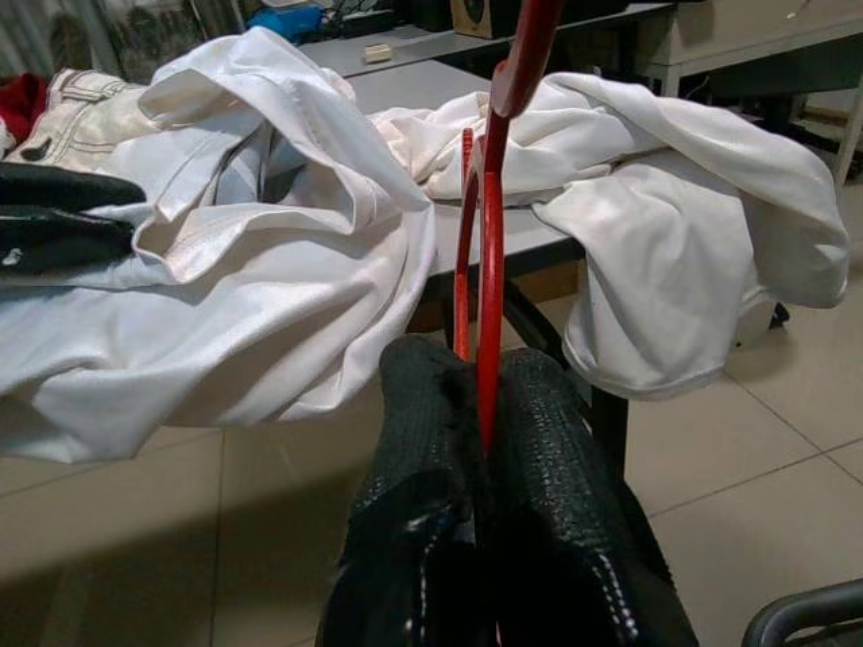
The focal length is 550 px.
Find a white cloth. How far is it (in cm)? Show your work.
Pixel: (703, 214)
Edges: (627, 84), (730, 345)
Size in the image = √((730 − 627)² + (345 − 84)²) = 281 px
Actual size ≈ 16.8 cm
Distance = focal length × actual size / size in the image = 550 × 16.8 / 281 = 32.9 cm
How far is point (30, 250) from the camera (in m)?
0.218
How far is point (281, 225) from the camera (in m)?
0.258
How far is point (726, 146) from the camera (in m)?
0.300
